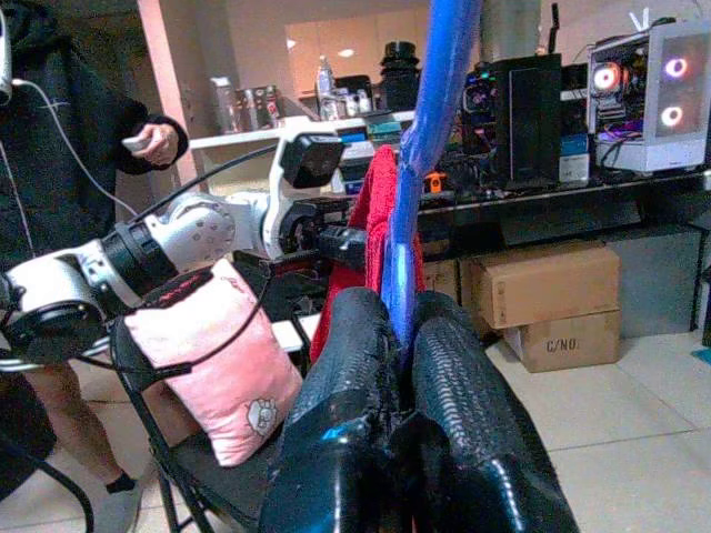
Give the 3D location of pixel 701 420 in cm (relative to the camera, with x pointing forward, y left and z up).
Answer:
(121.6, -95.7, -44.7)

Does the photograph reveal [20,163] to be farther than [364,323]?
Yes

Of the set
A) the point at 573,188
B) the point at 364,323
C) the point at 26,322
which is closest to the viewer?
the point at 364,323

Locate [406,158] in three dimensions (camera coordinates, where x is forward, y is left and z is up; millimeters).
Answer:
(80, -9, 18)

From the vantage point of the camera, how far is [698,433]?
1.17m

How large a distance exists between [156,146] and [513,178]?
3.340 feet

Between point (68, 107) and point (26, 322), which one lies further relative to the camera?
point (68, 107)

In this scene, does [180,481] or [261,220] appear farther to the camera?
[180,481]

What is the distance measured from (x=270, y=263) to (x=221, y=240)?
7.9 centimetres

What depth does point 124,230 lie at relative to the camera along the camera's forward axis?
365mm

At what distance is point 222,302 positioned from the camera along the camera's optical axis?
91.1 centimetres

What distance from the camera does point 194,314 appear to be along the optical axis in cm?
88.6

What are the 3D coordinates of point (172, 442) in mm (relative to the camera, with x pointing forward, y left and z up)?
(980, 402, -408)

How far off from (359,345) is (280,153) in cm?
31.7

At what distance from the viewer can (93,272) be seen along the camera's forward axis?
35.5 centimetres

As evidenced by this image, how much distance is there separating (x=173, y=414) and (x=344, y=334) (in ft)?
3.40

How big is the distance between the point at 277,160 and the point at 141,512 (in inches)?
55.36

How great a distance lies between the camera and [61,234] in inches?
37.12

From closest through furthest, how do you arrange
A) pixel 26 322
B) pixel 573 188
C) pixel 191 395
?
pixel 26 322 < pixel 191 395 < pixel 573 188

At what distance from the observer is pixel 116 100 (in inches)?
38.17

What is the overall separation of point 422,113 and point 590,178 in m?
1.65

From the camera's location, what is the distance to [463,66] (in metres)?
0.07

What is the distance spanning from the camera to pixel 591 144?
1550 millimetres
